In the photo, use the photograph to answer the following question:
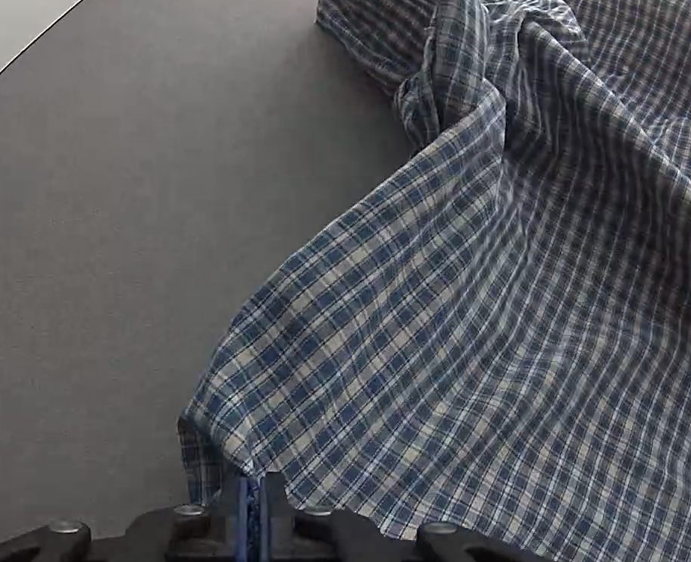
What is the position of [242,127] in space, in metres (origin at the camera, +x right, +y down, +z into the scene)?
(-0.050, -0.079, 0.279)

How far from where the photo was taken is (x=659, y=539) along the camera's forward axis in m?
0.177

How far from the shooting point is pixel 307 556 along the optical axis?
0.291 ft

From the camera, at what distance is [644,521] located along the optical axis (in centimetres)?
18.2

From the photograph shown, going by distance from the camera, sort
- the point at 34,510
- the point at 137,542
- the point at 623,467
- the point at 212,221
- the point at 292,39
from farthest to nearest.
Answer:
the point at 292,39 → the point at 212,221 → the point at 623,467 → the point at 34,510 → the point at 137,542

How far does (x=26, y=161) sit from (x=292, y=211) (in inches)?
5.93

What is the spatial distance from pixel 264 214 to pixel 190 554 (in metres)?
0.178

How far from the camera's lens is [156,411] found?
0.634ft

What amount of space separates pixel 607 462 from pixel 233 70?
275mm

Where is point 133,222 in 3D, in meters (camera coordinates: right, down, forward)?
(-0.094, -0.028, 0.242)

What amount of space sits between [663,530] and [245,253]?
204 millimetres

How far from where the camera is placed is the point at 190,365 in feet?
0.671

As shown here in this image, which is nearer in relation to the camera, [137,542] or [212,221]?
[137,542]

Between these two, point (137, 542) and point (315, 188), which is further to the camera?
point (315, 188)

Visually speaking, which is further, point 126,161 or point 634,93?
point 634,93

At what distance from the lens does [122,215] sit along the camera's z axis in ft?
0.800

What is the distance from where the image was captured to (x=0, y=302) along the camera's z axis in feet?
0.707

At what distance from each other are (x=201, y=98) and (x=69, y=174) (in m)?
0.083

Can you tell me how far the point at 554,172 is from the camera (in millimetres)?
290

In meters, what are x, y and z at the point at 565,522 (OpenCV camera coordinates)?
(0.084, 0.085, 0.184)

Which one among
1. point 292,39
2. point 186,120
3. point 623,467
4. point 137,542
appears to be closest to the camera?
point 137,542

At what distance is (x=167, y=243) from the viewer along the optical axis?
236 millimetres

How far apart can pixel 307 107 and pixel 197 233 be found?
9.8cm
